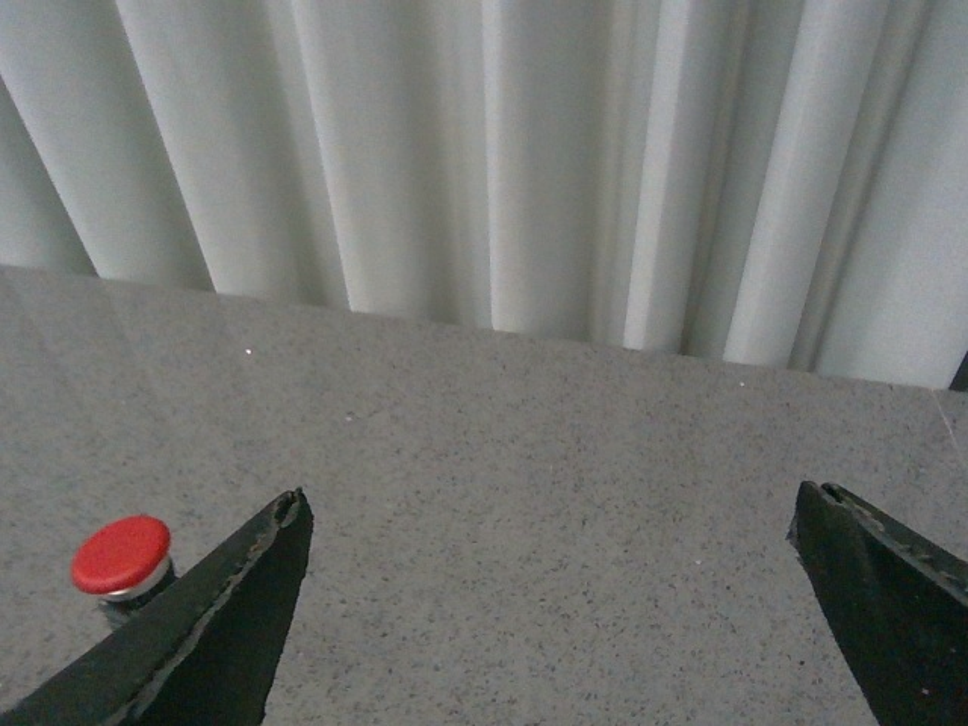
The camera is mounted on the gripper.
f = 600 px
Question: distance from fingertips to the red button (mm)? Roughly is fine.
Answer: 229 mm

